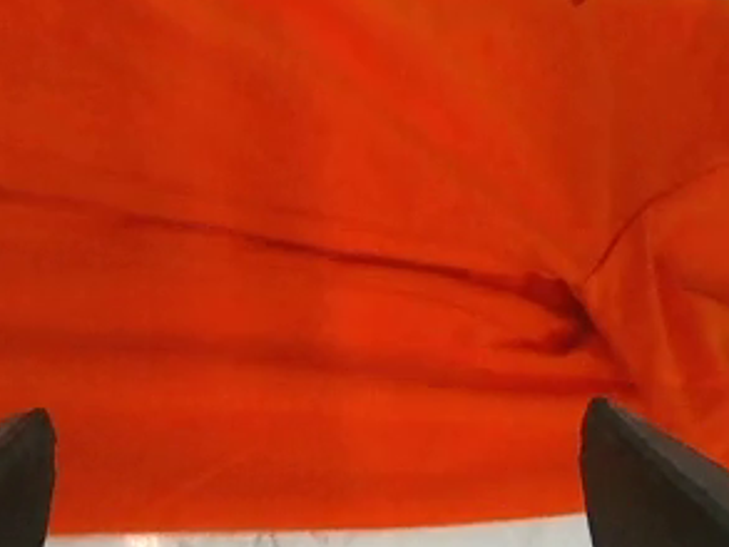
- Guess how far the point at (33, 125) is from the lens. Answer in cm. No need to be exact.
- The camera is 29cm from the point at (33, 125).
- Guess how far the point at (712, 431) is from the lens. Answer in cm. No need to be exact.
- The camera is 37cm from the point at (712, 431).
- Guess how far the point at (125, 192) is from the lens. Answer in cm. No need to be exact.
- The camera is 30cm from the point at (125, 192).
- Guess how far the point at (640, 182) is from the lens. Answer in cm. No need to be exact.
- The camera is 39cm from the point at (640, 182).
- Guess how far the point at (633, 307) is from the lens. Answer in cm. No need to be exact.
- The camera is 37cm from the point at (633, 307).
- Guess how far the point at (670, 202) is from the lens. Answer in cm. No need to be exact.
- The camera is 39cm from the point at (670, 202).
